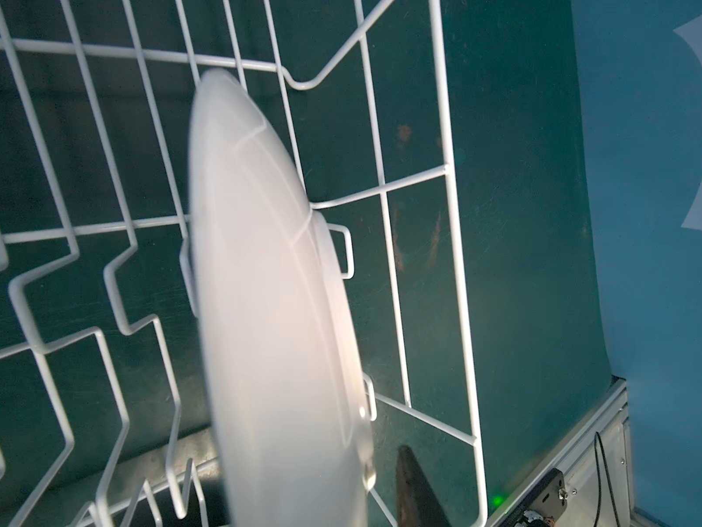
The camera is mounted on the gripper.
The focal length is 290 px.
camera to pixel 66,505 distance pls
1) 10.4 centimetres
2) 16.8 centimetres
2) 16.8 centimetres
Pixel 46,126 is how far from pixel 66,505?
1) 7.4 centimetres
2) 20.0 centimetres
3) 12.2 centimetres
2) 20.0 centimetres
Need depth of pixel 617,499 from the camera.
1) 73.6 centimetres
2) 163.5 centimetres
3) 49.4 centimetres
4) 109.7 centimetres
3) 49.4 centimetres
Give me the direct distance from pixel 574,108 to pixel 506,176.
1) 15.8 centimetres
2) 7.9 centimetres
1) 15.8 centimetres
depth from camera for pixel 574,108
1) 38.9 centimetres
2) 18.3 centimetres
1) 38.9 centimetres
Which is the closer of the two, pixel 139,380 or pixel 666,107?
1) pixel 666,107
2) pixel 139,380
2) pixel 139,380
